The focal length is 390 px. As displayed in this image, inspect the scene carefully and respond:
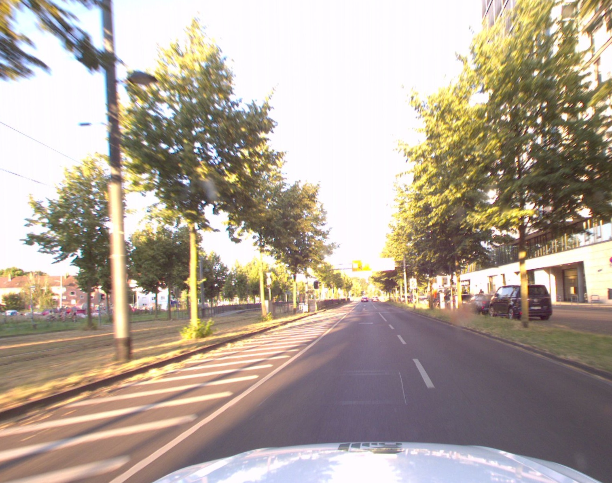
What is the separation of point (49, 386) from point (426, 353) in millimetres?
7485

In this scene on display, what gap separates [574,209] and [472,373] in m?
7.64

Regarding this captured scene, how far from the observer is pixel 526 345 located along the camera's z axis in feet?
30.4

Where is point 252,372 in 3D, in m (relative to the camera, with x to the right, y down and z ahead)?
(-1.07, 2.66, 8.02)

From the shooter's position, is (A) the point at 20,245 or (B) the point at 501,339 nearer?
(B) the point at 501,339

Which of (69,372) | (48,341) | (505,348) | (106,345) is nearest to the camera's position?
(69,372)

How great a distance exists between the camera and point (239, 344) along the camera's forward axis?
1314 centimetres

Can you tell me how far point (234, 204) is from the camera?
645 inches

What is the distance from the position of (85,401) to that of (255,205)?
34.2ft

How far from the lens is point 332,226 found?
3489 cm

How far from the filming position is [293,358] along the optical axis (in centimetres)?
962

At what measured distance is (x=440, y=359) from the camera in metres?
8.25

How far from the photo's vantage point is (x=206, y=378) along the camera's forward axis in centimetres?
776

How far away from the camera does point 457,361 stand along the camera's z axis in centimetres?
785

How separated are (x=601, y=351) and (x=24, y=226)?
2986 cm

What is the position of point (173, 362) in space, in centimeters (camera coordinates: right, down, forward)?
(-315, 295, 983)

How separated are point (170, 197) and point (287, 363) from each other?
248 inches

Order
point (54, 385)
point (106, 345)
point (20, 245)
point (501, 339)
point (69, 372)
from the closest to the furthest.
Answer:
point (54, 385) < point (69, 372) < point (501, 339) < point (106, 345) < point (20, 245)

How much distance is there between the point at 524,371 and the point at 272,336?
10574 mm

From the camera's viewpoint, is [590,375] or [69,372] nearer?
[590,375]

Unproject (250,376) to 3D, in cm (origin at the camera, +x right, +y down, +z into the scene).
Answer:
(-105, 260, 759)

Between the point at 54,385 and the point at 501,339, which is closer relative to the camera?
the point at 54,385

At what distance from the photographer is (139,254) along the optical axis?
29.4 metres
